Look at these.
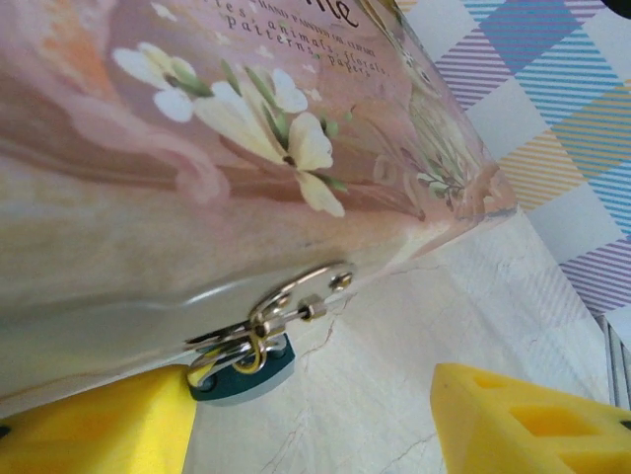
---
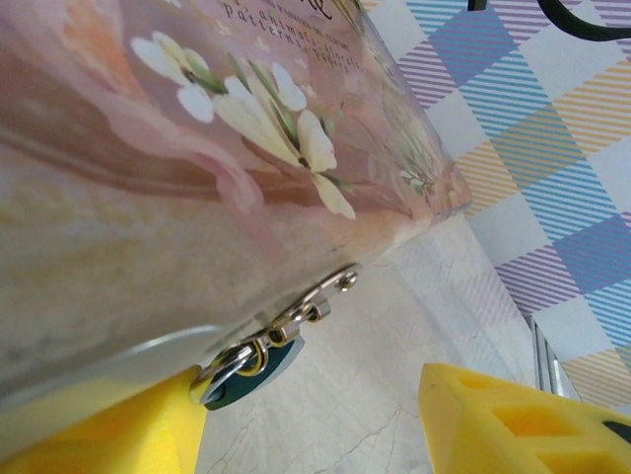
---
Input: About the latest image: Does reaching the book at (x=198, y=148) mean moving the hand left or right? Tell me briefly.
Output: Easy: left.
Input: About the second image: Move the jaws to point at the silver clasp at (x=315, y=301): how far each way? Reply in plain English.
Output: 0.1 cm to the right and 1.8 cm up, then it's aligned.
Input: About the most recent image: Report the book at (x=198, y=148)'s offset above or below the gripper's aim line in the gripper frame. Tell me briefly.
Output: I'd say 5.6 cm up.
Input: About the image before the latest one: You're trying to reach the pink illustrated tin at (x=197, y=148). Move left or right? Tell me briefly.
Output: Hmm, left.
